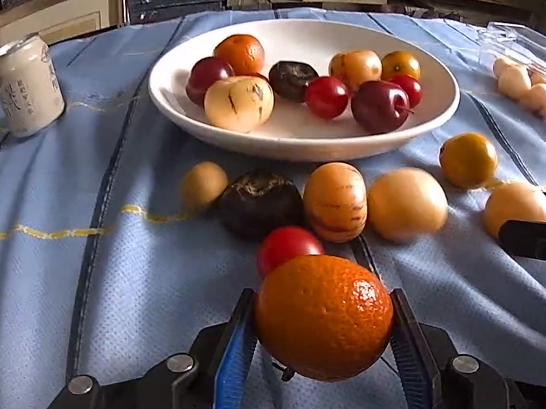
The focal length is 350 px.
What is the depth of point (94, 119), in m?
0.255
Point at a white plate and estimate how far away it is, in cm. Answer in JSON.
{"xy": [299, 129], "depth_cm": 24.4}
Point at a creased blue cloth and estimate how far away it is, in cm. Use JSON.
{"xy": [34, 262], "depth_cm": 15.1}
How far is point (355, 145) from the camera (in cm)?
18.7
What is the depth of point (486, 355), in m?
0.140
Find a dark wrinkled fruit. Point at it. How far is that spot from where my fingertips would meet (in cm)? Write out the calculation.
Where the fingertips would meet: at (324, 300), depth ≈ 13.1 cm
Dark wrinkled fruit: at (261, 200), depth ≈ 17.5 cm
Ahead = object depth - fingertip depth = 17.5 - 13.1 = 4.4 cm
Right of the fingertips ≈ -3.2 cm
Down from the fingertips ≈ -3.9 cm
Distance = √(ahead² + right² + down²) = √(4.4² + (-3.2)² + (-3.9)²) = 6.7 cm
